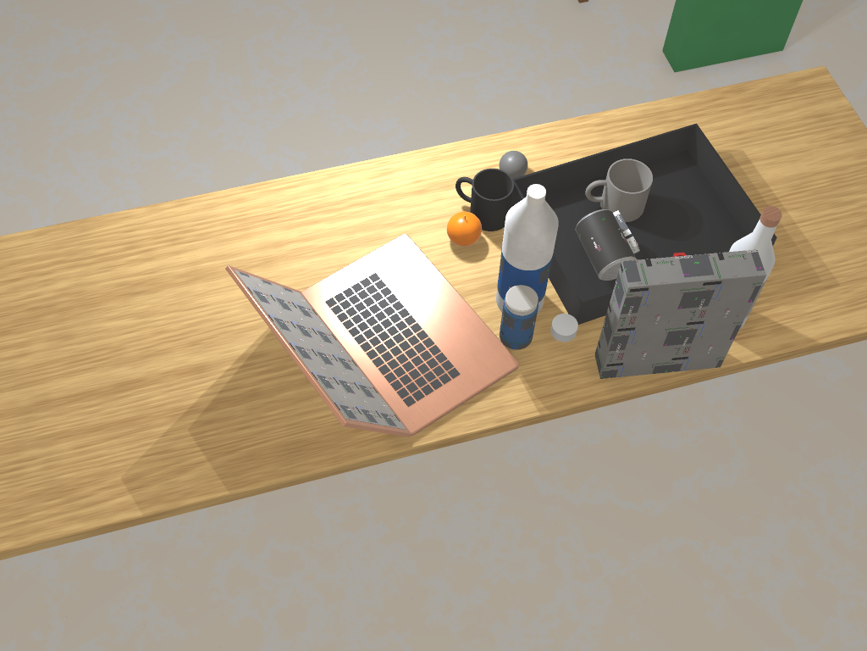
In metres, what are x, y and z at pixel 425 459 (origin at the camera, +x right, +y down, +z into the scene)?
(-0.019, 0.317, 2.476)

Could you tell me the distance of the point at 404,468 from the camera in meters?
2.46

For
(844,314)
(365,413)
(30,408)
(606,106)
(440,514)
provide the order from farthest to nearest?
(606,106), (440,514), (844,314), (30,408), (365,413)

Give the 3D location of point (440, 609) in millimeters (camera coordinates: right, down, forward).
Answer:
(16, 622, 2286)

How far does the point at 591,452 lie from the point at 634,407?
168mm

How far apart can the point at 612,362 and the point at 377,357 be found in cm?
40.9

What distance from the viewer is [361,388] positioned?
1739 mm

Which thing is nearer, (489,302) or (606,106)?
(489,302)

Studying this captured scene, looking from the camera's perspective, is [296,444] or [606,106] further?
[606,106]

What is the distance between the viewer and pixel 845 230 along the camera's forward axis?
201.6 centimetres

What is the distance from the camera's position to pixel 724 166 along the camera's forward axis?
1999 millimetres

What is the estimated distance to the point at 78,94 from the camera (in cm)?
308.0

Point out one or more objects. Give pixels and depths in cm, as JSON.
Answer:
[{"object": "box", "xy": [676, 312], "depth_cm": 166.9}, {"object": "mug", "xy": [626, 180], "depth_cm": 203.6}]

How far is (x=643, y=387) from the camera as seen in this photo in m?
1.82

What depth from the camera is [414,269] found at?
6.355 feet

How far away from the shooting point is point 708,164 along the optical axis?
205.4 centimetres

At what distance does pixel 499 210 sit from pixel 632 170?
0.28 m

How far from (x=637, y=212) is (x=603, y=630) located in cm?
91.9
